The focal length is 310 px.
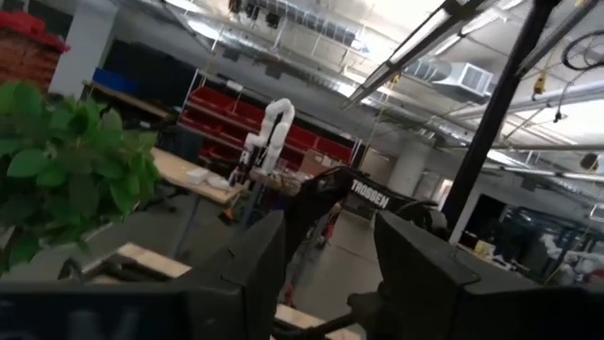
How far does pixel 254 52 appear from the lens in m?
4.723

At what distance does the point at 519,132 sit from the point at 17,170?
516.5cm

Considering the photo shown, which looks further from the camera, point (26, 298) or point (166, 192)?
point (166, 192)

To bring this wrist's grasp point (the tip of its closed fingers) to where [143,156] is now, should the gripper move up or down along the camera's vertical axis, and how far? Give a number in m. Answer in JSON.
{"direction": "up", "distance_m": 0.038}

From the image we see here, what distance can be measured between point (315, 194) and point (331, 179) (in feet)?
0.156

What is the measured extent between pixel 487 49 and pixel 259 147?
2.804 m

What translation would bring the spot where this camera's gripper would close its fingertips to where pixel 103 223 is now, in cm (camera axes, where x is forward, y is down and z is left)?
(20.6, 3.3, 21.9)

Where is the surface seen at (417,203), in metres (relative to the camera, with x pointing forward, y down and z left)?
(0.488, 0.049, -0.182)

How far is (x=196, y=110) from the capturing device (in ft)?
13.665

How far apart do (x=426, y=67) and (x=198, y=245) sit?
3219 mm

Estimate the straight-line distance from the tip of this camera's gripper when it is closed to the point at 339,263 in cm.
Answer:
416.5

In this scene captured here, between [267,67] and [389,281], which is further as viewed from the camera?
[267,67]

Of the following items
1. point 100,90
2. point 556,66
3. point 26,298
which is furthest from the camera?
point 100,90

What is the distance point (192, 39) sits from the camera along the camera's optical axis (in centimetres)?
469.9

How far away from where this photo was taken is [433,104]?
459.9cm

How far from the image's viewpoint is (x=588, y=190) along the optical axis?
4.462 metres

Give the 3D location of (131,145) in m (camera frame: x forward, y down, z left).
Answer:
(0.331, -0.029, 0.188)

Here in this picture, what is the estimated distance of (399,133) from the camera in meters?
4.953

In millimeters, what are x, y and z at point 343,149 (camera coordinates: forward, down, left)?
(4652, -353, -608)

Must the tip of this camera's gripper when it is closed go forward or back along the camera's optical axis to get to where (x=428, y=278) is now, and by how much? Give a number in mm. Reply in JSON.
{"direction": "back", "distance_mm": 40}

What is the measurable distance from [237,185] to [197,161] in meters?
1.080

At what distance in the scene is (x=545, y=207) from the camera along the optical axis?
4.591 meters

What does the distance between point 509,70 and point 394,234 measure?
0.792m

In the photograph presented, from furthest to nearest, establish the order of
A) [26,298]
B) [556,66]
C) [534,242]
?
[534,242]
[556,66]
[26,298]

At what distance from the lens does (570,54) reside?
2160mm

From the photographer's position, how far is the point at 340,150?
15.213ft

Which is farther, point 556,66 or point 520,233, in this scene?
point 520,233
